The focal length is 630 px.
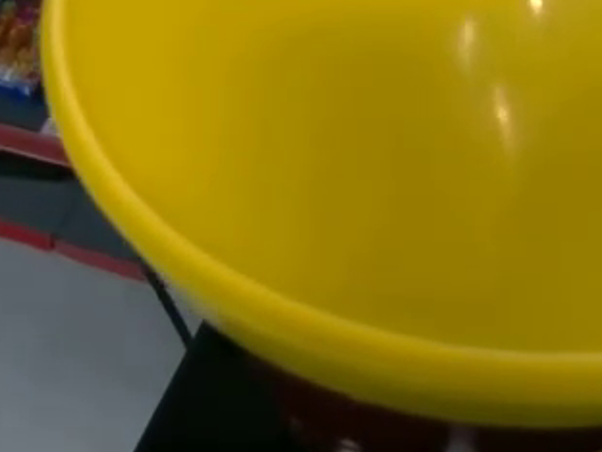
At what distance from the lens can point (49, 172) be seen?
1388mm

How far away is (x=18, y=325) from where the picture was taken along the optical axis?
1397 millimetres

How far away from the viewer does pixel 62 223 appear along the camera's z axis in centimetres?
135.4

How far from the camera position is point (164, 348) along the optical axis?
1.299 m

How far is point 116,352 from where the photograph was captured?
1.323m

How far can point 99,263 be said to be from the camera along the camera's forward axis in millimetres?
1355

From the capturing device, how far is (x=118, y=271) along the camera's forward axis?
133.7cm
